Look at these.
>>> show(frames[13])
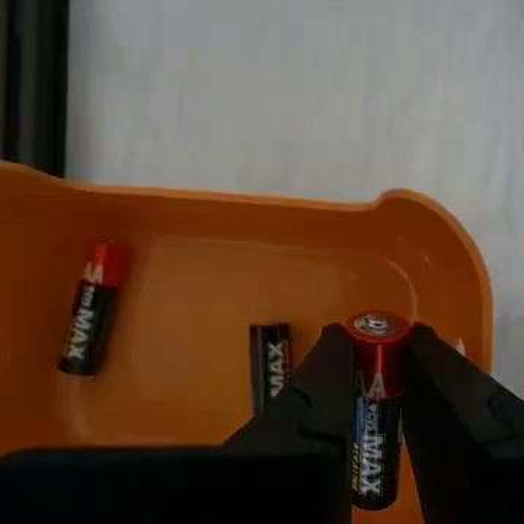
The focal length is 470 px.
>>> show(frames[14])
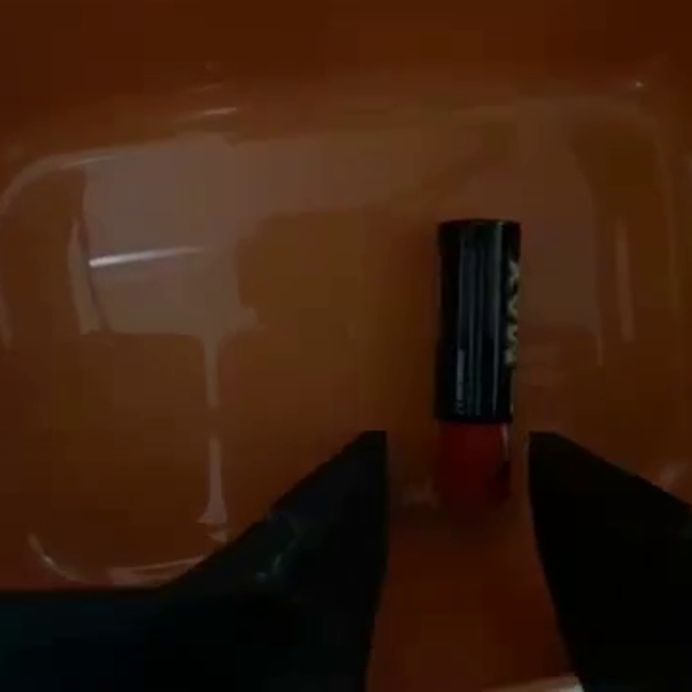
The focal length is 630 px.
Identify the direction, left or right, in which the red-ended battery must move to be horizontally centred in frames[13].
right
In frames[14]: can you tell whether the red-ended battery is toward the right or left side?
right
